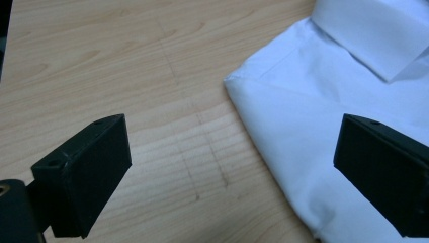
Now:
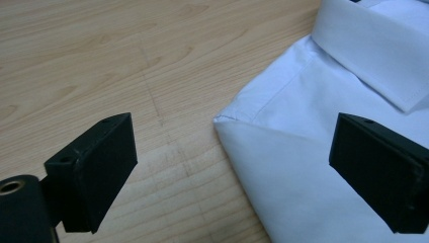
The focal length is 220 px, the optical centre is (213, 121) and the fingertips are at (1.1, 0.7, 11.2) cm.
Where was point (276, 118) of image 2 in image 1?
[278, 80]
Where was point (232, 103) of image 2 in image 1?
[240, 67]
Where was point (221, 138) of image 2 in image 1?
[230, 93]
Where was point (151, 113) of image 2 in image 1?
[168, 75]
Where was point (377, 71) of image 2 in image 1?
[366, 46]
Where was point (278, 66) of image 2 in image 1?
[281, 40]
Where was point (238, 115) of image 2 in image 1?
[245, 76]
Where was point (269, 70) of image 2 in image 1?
[273, 43]
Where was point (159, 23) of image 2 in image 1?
[174, 2]
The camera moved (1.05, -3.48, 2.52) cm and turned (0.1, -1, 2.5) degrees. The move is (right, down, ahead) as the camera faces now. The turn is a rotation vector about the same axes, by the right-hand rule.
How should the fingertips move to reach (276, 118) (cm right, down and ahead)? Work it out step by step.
Same point in image 1: (278, 80)
Lens distortion: small
With the camera's turn undone = (278, 80) rotated by (-0.1, 1, -2.5) degrees = (280, 77)
Parallax in y = 77 - 118 = -41 px
Pixels from centre = 77 - 121 = -44 px
Depth = (focal length × move down - pixels from centre × move ahead) / parallax = (220 × (-3.48) - (-44) × 2.52) / (-41) = (-765.6 - (-110.88)) / (-41) = -654.72 / (-41) = 16.0 cm
Right of the camera = (x - centre x) × depth / focal length = (276 - 213) × 16.0 / 220 = 4.6 cm
Down from the camera = (y - centre y) × depth / focal length = (118 - 121) × 16.0 / 220 = -0.2 cm
From the fingertips = (right, down, depth) - fingertips = (4.6, -0.2, 16.0) - (1.1, 0.7, 11.2) = (3.5, -0.9, 4.8) cm
Between the fingers? no
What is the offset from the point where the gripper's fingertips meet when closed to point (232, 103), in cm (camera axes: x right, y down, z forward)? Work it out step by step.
Same point in image 1: (240, 67)
Lens distortion: small
With the camera's turn undone = (240, 67) rotated by (-0.1, 1, -2.5) degrees = (242, 66)
Parallax in y = 66 - 103 = -37 px
Pixels from centre = 66 - 121 = -55 px
Depth = (focal length × move down - pixels from centre × move ahead) / parallax = (220 × (-3.48) - (-55) × 2.52) / (-37) = (-765.6 - (-138.6)) / (-37) = -627 / (-37) = 16.9 cm
Right of the camera = (x - centre x) × depth / focal length = (232 - 213) × 16.9 / 220 = 1.5 cm
Down from the camera = (y - centre y) × depth / focal length = (103 - 121) × 16.9 / 220 = -1.4 cm
From the fingertips = (right, down, depth) - fingertips = (1.5, -1.4, 16.9) - (1.1, 0.7, 11.2) = (0.4, -2.1, 5.7) cm
Between the fingers? no
